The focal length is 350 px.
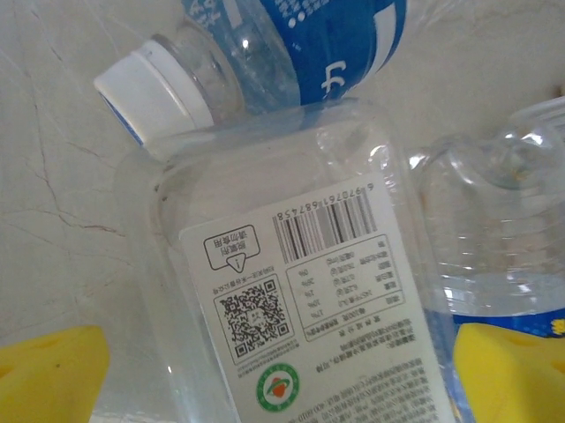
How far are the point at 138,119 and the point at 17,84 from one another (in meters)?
0.067

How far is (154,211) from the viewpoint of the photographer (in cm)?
8.6

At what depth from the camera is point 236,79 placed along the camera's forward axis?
3.90 inches

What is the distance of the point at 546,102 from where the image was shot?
18.3cm

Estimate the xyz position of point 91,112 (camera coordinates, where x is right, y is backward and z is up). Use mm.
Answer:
(-69, -128, 37)

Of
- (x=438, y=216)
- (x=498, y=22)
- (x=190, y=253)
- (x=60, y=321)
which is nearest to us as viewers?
(x=190, y=253)

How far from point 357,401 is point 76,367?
7.5 cm

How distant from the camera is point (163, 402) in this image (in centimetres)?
12.8

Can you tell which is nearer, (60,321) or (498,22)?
(60,321)

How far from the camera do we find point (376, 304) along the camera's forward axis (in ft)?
0.328

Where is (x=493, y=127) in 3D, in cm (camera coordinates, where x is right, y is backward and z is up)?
(11.4, -18.2, 4.5)

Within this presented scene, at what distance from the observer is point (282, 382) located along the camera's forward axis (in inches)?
3.62

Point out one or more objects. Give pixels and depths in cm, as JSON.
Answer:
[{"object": "white cap", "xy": [157, 95], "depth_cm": 9.1}, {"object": "white label", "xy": [300, 291], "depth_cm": 9.4}]

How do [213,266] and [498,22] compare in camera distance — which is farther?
[498,22]

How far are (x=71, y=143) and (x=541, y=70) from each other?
241mm

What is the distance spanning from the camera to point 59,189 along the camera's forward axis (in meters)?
0.123

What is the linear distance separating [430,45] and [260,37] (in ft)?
0.399

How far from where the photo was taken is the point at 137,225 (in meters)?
0.130
